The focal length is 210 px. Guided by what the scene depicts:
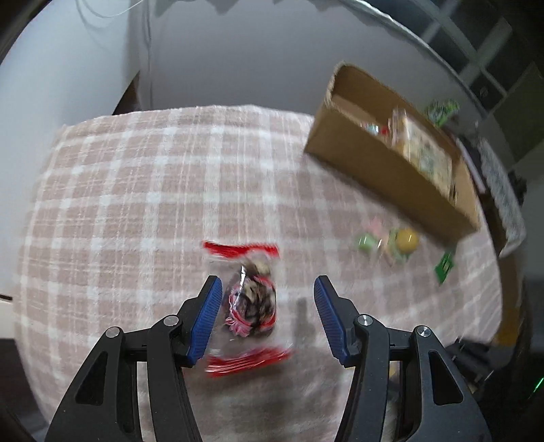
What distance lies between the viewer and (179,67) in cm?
43.8

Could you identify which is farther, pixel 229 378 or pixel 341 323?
pixel 229 378

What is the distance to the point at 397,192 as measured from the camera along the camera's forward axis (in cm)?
19.0

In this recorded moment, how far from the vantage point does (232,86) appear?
546 mm

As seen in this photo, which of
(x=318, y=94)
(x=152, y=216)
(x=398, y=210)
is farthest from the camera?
(x=318, y=94)

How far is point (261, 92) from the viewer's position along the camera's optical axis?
1.923 feet

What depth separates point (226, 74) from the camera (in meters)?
0.50

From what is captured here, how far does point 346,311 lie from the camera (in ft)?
0.26

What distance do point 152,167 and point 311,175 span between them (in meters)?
0.15

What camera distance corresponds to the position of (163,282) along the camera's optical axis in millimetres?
129

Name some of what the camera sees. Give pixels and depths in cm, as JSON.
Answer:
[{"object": "checked pink tablecloth", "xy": [136, 204], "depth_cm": 14.3}, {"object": "cardboard box", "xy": [391, 173], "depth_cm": 17.3}]

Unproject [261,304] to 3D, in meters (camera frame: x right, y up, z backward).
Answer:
(-0.004, -0.046, -0.117)

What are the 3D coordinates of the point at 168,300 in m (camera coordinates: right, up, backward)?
(-0.068, -0.051, -0.125)

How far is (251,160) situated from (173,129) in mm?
87

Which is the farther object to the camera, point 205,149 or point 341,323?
point 205,149

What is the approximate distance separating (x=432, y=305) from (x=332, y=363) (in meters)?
0.15

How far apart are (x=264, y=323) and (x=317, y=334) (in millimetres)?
53

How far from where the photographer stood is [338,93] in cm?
26.1
